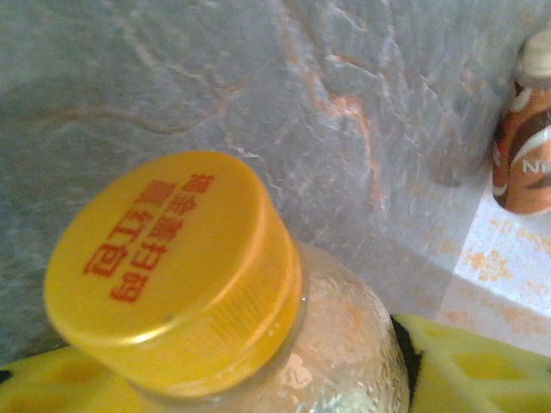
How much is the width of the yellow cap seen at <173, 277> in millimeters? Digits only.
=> 42
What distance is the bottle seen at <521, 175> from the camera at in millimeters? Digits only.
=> 291
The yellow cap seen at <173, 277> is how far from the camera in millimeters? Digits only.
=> 50
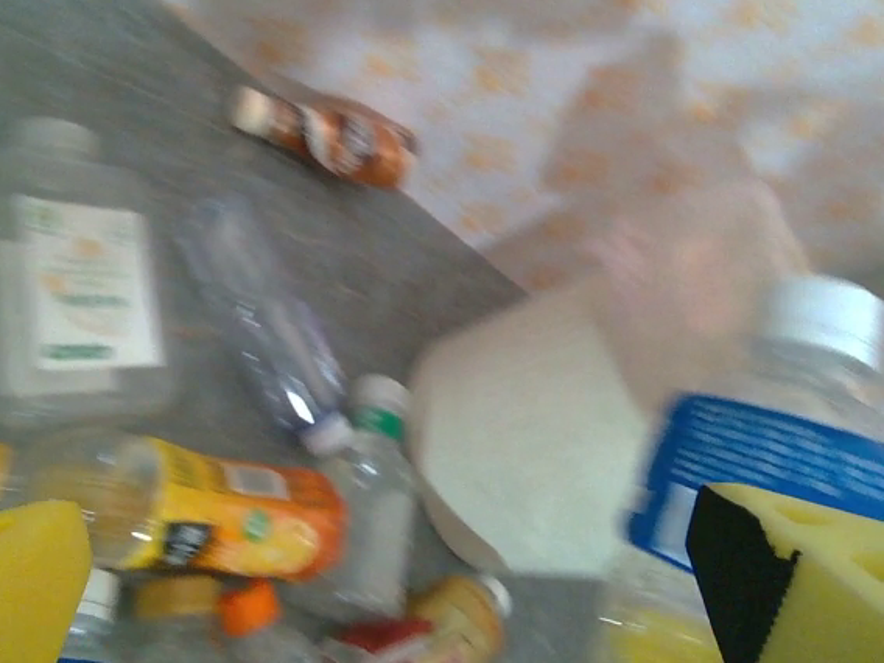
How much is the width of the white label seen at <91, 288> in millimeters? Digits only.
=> 62
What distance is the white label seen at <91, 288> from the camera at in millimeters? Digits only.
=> 302
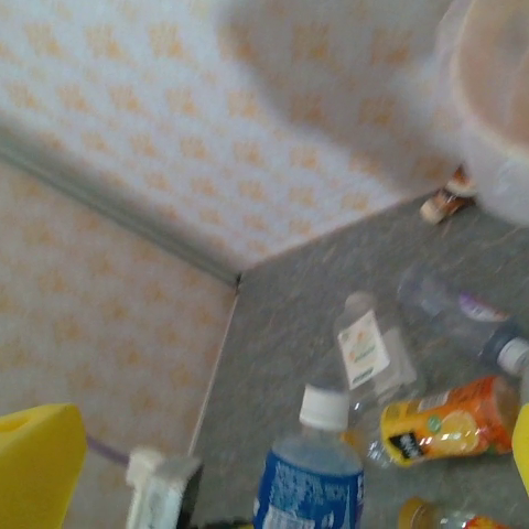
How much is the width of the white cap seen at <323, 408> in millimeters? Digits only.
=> 30
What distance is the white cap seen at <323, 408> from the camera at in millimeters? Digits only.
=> 275
